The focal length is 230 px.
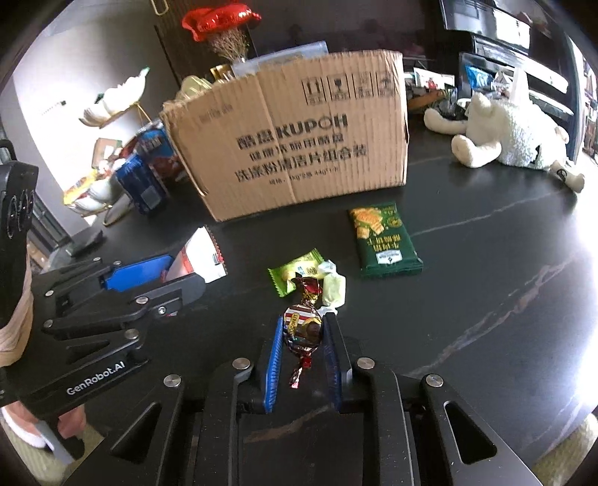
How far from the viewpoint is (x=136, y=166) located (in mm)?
291

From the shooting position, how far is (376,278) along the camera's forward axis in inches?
7.16

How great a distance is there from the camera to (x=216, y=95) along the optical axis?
15.1cm

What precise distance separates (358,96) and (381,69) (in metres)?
0.034

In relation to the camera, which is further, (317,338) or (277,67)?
(277,67)

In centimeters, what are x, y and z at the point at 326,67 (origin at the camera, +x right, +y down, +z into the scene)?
(1.9, -15.4, 14.0)

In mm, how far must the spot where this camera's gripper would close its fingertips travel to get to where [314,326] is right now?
18

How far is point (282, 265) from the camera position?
8.35 inches

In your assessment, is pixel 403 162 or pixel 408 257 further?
pixel 403 162

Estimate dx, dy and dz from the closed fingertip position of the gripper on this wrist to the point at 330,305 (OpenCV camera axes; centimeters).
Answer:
(2.0, 0.0, 4.1)

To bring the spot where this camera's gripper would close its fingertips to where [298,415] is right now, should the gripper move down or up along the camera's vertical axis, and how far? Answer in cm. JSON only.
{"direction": "down", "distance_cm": 7.1}

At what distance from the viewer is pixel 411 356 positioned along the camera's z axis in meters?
0.137

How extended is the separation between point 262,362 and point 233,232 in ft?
0.665

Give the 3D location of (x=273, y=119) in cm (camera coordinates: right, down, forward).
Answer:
(-2.6, -12.1, 17.6)

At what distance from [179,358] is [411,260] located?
0.721 ft

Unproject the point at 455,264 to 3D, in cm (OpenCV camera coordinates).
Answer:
(13.3, 0.6, 17.0)

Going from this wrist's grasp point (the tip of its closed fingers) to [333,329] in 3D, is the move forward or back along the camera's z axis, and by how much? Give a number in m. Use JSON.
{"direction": "back", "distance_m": 0.030}

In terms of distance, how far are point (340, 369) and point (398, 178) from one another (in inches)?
8.70

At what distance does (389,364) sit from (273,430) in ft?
0.307

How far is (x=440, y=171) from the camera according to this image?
249mm

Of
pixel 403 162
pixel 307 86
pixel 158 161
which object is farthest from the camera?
pixel 158 161

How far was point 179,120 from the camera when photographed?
0.163 m

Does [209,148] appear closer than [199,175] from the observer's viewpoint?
Yes

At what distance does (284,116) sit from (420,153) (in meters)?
0.219

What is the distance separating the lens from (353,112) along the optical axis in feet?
0.565

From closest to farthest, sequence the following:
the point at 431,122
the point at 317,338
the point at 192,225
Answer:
the point at 317,338 < the point at 192,225 < the point at 431,122

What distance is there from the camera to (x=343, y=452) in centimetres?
10.7
